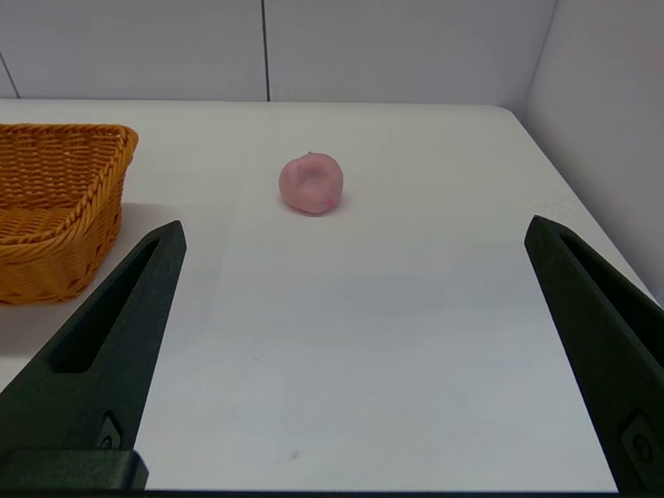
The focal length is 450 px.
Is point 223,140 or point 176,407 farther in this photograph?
point 223,140

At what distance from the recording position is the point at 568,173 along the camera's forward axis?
0.574 meters

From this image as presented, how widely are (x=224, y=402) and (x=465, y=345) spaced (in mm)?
177

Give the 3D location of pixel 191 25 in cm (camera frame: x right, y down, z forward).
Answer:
(-20.0, -31.7, 62.4)

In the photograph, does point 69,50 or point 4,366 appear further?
point 69,50

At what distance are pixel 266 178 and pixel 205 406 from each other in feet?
0.960

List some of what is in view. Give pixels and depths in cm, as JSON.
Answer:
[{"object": "peach", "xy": [311, 182], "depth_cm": 45.0}]

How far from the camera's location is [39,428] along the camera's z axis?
64 millimetres

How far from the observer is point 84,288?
0.365m

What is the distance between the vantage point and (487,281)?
1.279ft

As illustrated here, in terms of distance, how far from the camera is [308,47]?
2.117ft

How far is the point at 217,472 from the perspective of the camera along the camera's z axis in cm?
25.4

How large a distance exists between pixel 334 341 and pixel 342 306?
36 mm

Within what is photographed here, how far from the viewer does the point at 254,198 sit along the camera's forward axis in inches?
18.98

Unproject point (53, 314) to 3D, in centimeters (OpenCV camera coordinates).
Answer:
(-22.1, 5.2, 34.3)

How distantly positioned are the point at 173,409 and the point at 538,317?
0.919 ft

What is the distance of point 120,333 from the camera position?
0.269 ft

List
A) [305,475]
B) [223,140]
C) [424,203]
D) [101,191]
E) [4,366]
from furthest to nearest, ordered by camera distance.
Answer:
[223,140]
[424,203]
[101,191]
[4,366]
[305,475]
